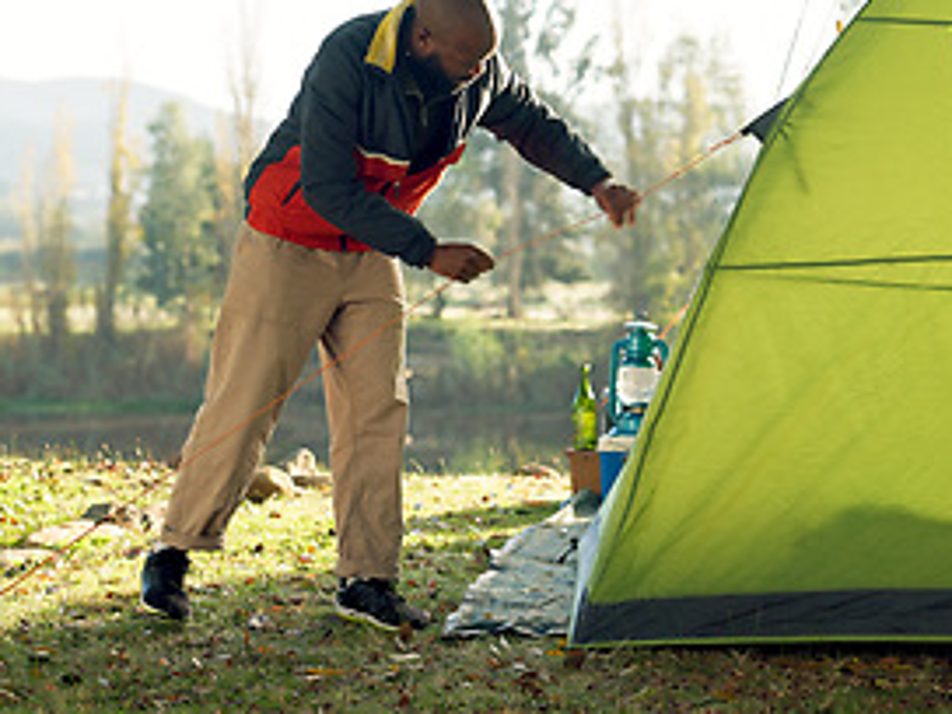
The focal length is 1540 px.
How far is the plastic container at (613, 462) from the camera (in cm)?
587.1
